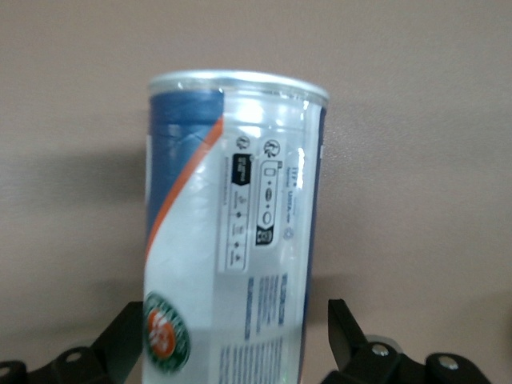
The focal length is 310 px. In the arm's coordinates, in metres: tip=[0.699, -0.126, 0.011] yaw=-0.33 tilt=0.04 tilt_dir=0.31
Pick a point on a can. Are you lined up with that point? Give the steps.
Can: at (235, 147)
Spot straight below the gripper: (237, 305)
Error right in the image ~ 0.001 m
Error up in the image ~ 0.080 m
Image right, in the arm's axes = (cos(yaw), sin(yaw)) = (cos(-0.33), sin(-0.33)) = (0.946, -0.324)
Image up, in the arm's axes = (-sin(yaw), cos(yaw)) = (0.324, 0.946)
Move = error right * image right + error up * image up = 0.001 * (0.946, -0.324) + 0.080 * (0.324, 0.946) = (0.027, 0.075) m
New position = tip + move = (0.699, -0.126) + (0.027, 0.075) = (0.726, -0.051) m
Distance to move = sqrt(0.027**2 + 0.075**2) = 0.080 m
Lined up (within 0.02 m)? 0.080 >= 0.02, so no
